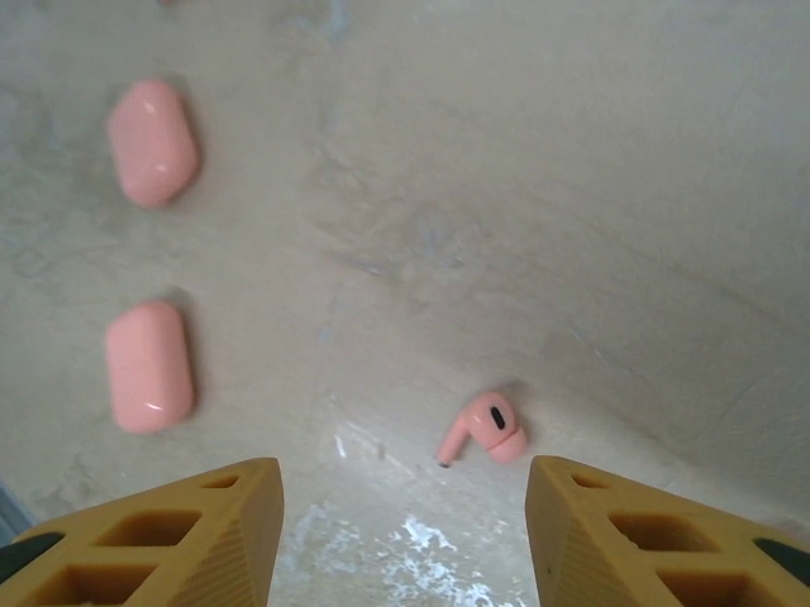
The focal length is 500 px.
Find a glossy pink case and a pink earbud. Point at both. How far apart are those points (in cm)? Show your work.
Glossy pink case: pixel (156, 154), depth ≈ 23.0 cm
Pink earbud: pixel (487, 420), depth ≈ 15.0 cm
Gap in the image plane ≈ 17.4 cm
Depth gap = 23.0 - 15.0 = 8.0 cm
Distance = √(gap in the image plane² + depth gap²) = √(17.4² + 8.0²) = 19.2 cm
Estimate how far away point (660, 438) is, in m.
0.139
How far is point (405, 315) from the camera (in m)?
0.182
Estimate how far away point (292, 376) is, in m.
0.205
